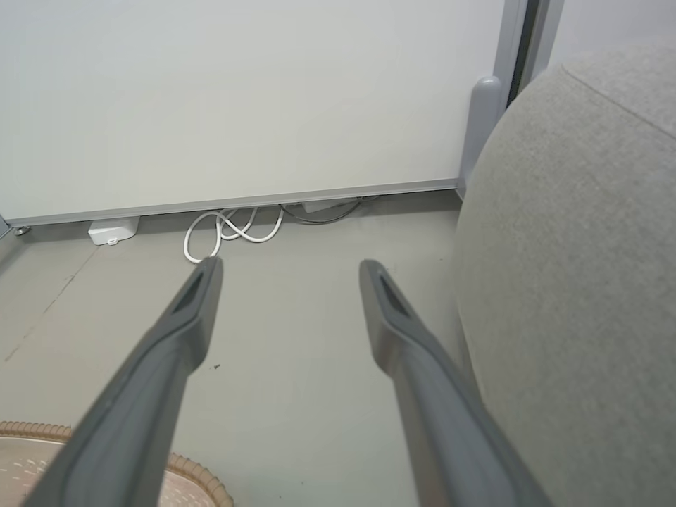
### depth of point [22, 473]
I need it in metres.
0.271

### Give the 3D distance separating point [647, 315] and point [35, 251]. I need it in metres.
0.964

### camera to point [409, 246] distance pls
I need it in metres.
0.622

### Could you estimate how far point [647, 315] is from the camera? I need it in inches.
5.4

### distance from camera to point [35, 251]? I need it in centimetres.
68.7

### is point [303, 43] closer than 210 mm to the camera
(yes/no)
No.

